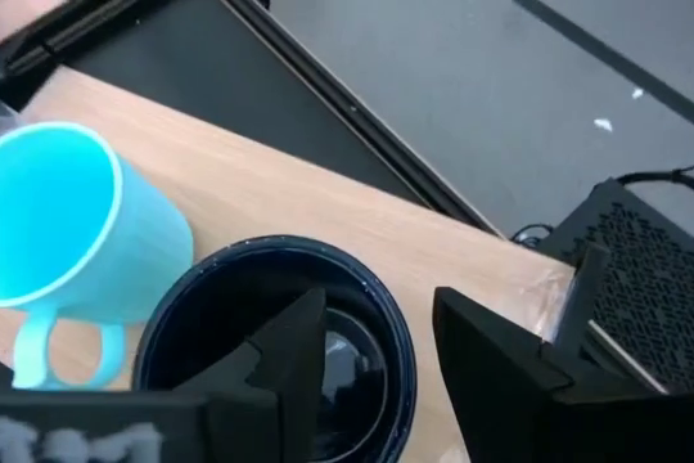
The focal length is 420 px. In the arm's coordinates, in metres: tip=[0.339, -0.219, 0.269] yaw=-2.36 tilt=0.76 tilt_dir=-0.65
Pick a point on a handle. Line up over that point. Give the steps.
Handle: pixel (35, 377)
Spot straight below the gripper: (388, 354)
Offset right in the picture ≈ -0.134 m
Offset up in the picture ≈ -0.016 m
Picture right, in the arm's axes = (cos(yaw), sin(yaw)) = (cos(-2.36), sin(-2.36)) = (-0.710, -0.704)
Picture up, in the arm's axes = (-sin(yaw), cos(yaw)) = (0.704, -0.710)
Move = offset right × picture right + offset up × picture up = -0.134 × (-0.710, -0.704) + (-0.016) × (0.704, -0.710) = (0.084, 0.106) m
New position = tip + move = (0.339, -0.219) + (0.084, 0.106) = (0.423, -0.113) m
Distance to move = √(0.084² + 0.106²) = 0.135 m
Lined up to begin with (within 0.02 m)? 0.135 ≥ 0.02, so no
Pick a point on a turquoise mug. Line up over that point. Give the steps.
Turquoise mug: pixel (61, 243)
Spot straight below the gripper: (388, 354)
Offset right in the picture ≈ -0.166 m
Offset up in the picture ≈ 0.052 m
Picture right, in the arm's axes = (cos(yaw), sin(yaw)) = (cos(-2.36), sin(-2.36)) = (-0.710, -0.704)
Picture up, in the arm's axes = (-sin(yaw), cos(yaw)) = (0.704, -0.710)
Move = offset right × picture right + offset up × picture up = -0.166 × (-0.710, -0.704) + 0.052 × (0.704, -0.710) = (0.154, 0.080) m
New position = tip + move = (0.339, -0.219) + (0.154, 0.080) = (0.493, -0.139) m
Distance to move = √(0.154² + 0.080²) = 0.174 m
Lined up to begin with (within 0.02 m)? 0.174 ≥ 0.02, so no
